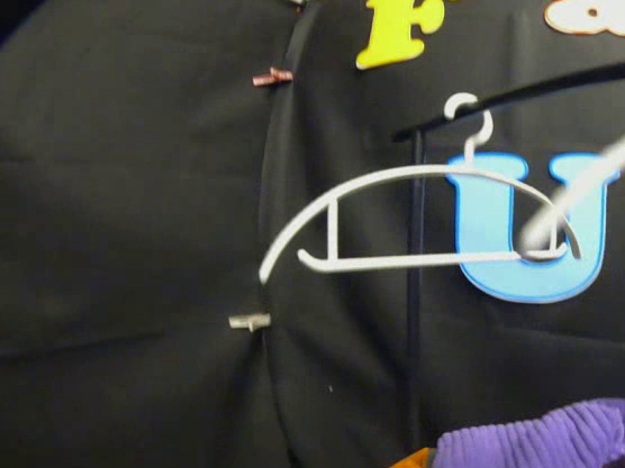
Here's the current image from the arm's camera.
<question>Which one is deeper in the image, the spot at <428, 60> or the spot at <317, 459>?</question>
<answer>The spot at <317, 459>.</answer>
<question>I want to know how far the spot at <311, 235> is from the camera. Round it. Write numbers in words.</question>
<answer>Thirty-five inches.</answer>
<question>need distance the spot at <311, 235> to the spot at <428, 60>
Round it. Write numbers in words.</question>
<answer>Twenty-one inches.</answer>
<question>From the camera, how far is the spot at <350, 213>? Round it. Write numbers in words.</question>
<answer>Thirty-two inches.</answer>
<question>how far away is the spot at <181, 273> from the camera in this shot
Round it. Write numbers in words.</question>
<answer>Thirty-two inches.</answer>
